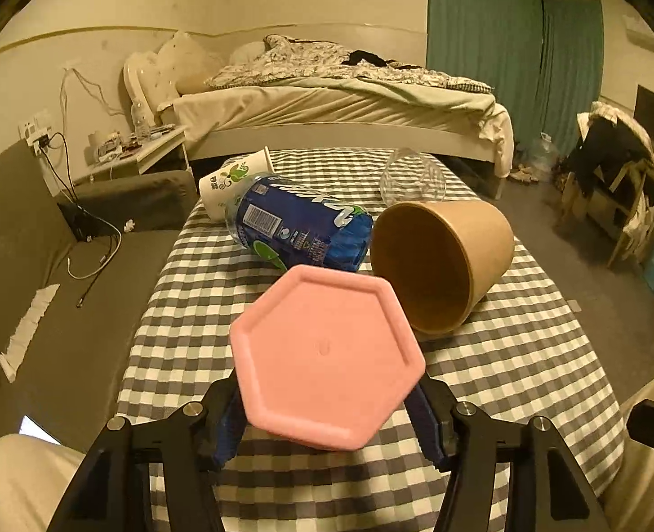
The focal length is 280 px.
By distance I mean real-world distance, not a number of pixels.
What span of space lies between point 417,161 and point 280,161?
9.42 inches

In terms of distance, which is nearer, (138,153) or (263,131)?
(138,153)

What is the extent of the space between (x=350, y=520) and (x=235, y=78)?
5.428 ft

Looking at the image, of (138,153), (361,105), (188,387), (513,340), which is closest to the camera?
(188,387)

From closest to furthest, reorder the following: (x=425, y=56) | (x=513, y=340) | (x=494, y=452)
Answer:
1. (x=494, y=452)
2. (x=513, y=340)
3. (x=425, y=56)

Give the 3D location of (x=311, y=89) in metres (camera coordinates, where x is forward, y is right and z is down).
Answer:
(1.149, -0.077, -0.861)

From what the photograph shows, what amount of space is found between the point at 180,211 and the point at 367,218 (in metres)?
0.654

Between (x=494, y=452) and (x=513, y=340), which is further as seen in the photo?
(x=513, y=340)

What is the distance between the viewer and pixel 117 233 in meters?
0.658

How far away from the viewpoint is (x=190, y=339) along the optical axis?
179 mm

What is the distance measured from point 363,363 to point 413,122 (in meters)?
1.464

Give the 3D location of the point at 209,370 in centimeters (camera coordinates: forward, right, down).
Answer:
(16.1, -7.8, 6.8)

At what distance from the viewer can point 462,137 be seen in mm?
1265

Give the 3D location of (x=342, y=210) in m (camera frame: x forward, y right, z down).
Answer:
(0.179, 0.010, -0.036)

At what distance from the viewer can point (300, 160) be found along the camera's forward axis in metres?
0.436

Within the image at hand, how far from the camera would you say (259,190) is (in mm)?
206

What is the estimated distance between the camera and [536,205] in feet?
5.157

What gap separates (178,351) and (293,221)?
0.407ft

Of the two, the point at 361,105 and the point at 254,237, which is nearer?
the point at 254,237

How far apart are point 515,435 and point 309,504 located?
10.6cm

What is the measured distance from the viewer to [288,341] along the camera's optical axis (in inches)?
2.77

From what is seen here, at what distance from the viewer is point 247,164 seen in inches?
10.33

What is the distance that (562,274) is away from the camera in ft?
3.364
